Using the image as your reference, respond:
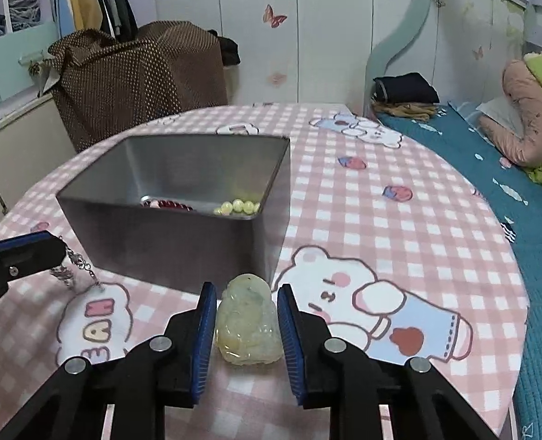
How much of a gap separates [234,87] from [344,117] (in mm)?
1221

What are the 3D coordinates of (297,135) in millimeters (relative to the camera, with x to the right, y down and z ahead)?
(35, -109, 358)

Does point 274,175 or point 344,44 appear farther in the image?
point 344,44

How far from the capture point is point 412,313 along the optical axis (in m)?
0.15

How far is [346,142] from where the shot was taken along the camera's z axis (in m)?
0.34

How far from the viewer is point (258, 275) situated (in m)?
0.15

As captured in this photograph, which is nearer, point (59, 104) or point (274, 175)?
point (274, 175)

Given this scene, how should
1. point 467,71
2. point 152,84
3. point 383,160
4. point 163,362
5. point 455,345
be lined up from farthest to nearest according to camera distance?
point 467,71, point 152,84, point 383,160, point 455,345, point 163,362

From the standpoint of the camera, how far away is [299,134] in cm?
36.1

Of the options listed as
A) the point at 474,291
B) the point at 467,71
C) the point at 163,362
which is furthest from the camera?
the point at 467,71

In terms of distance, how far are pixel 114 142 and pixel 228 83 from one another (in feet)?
3.97

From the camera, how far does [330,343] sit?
0.257 ft

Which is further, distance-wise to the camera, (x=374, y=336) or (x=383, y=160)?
(x=383, y=160)

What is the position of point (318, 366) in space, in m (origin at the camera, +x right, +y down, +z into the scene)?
(0.014, 0.041, 0.073)

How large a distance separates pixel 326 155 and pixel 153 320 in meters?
0.25

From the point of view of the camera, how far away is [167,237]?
138 millimetres

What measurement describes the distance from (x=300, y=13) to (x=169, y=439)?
5.183 feet

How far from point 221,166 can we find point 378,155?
0.639 feet

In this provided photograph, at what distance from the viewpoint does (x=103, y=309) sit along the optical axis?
0.16m

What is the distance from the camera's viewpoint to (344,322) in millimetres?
155

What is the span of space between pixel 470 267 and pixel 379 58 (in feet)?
4.79

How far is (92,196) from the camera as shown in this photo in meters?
0.18

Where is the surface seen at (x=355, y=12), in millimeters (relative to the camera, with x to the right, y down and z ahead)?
(461, -1053, 1128)
